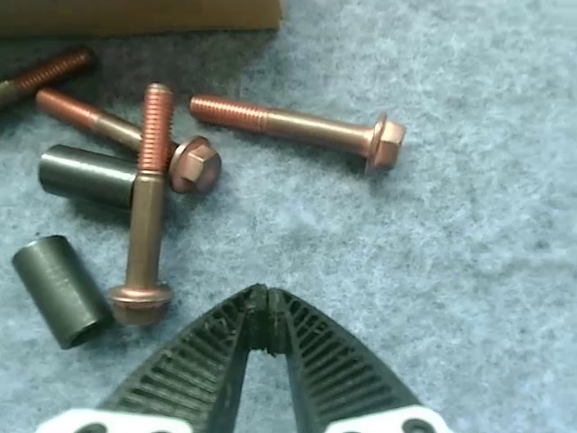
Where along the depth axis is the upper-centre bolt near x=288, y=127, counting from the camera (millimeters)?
The depth is 138 mm.
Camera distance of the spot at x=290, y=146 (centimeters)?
The depth is 14.6 cm.
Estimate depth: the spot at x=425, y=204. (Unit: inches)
It's about 5.5 in away.
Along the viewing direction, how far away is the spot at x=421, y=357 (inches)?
The spot at x=421, y=357 sits about 5.2 in away.
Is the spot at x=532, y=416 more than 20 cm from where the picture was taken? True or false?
false
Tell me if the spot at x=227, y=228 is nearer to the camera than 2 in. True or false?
false
